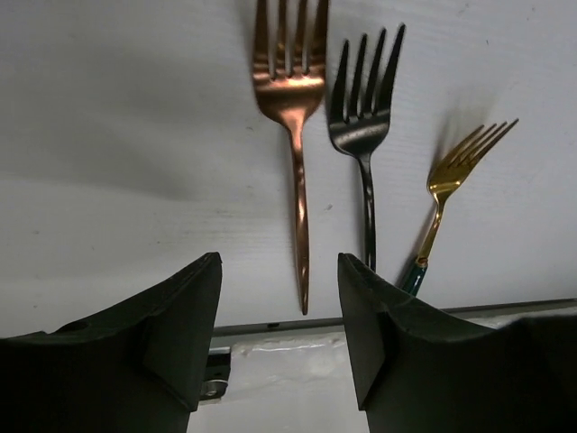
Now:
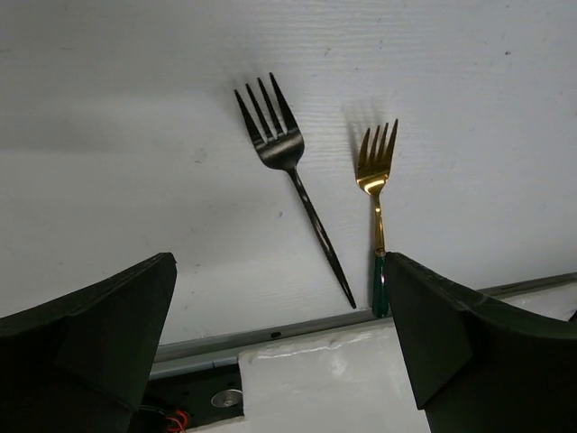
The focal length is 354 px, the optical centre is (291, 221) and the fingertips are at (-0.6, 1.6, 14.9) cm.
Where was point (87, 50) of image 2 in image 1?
out of view
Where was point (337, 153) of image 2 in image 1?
[420, 146]
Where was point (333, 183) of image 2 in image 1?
[402, 180]
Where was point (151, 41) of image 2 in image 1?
out of view
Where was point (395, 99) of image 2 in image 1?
[512, 90]
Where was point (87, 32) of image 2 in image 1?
out of view
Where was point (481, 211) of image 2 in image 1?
[535, 232]
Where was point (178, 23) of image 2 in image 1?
out of view
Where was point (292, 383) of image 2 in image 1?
[281, 375]
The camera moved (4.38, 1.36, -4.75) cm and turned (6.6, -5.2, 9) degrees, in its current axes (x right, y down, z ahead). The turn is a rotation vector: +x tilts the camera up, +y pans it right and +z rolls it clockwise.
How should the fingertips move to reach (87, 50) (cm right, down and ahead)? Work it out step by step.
Same point in image 1: out of view, so can't triangulate
Depth: about 14.9 cm
Right of the camera: about -8.7 cm
Down from the camera: about -7.3 cm
Offset = (right, down, depth) - fingertips = (-8.7, -7.3, 14.9) - (-0.6, 1.6, 14.9) = (-8.1, -8.9, 0.0) cm
Is that point where the fingertips would close? no
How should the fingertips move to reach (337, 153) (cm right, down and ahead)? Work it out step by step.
Same point in image 1: (420, 146)
Lens distortion: small
With the camera's turn undone = (420, 146) rotated by (-6.6, 5.2, -9) degrees = (444, 164)
Shift in x = 444 - 337 = 107 px
Pixels from centre = 444 - 291 = 153 px
Depth = (focal length * move right - pixels from centre * move ahead) / shift = (354 * 4.38 - 153 * (-4.75)) / 107 = (1550.52 - (-726.75)) / 107 = 2277.27 / 107 = 21.3 cm
Right of the camera = (x - centre x) * depth / focal length = (337 - 291) * 21.3 / 354 = 2.8 cm
Down from the camera = (y - centre y) * depth / focal length = (153 - 221) * 21.3 / 354 = -4.1 cm
Offset = (right, down, depth) - fingertips = (2.8, -4.1, 21.3) - (-0.6, 1.6, 14.9) = (3.4, -5.7, 6.4) cm
Is that point where the fingertips would close? no
